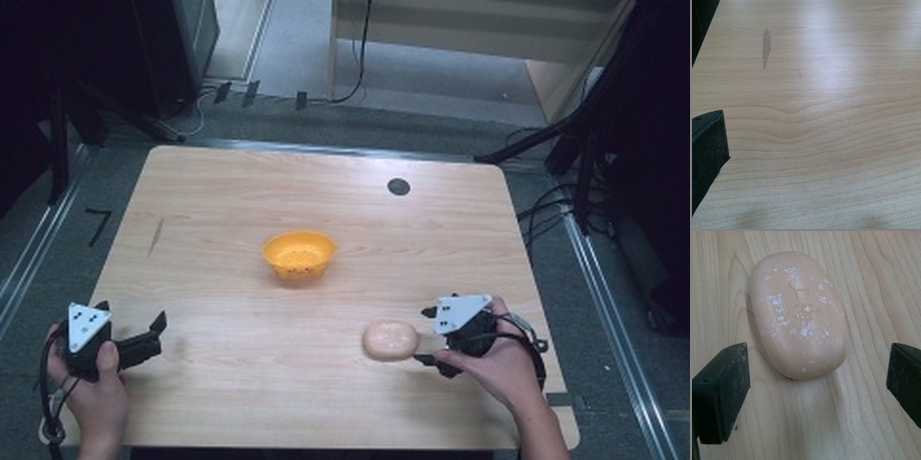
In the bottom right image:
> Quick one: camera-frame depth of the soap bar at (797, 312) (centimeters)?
The distance between the lens and the soap bar at (797, 312) is 12.5 cm.
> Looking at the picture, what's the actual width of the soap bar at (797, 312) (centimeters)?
The soap bar at (797, 312) is approximately 5.4 cm in width.
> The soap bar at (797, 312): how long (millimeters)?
In real life, the soap bar at (797, 312) is about 87 mm long.
